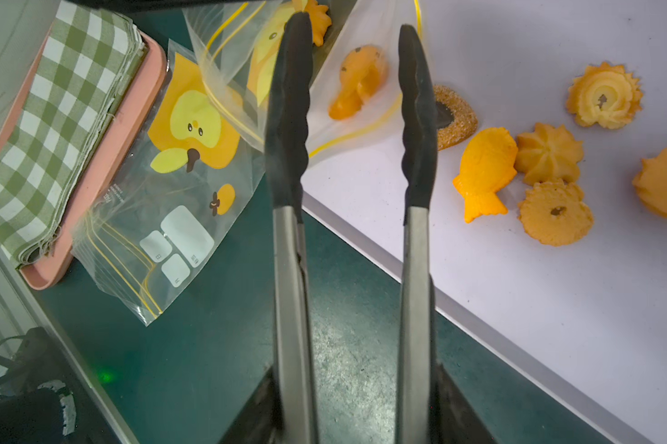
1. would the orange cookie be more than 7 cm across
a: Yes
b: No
b
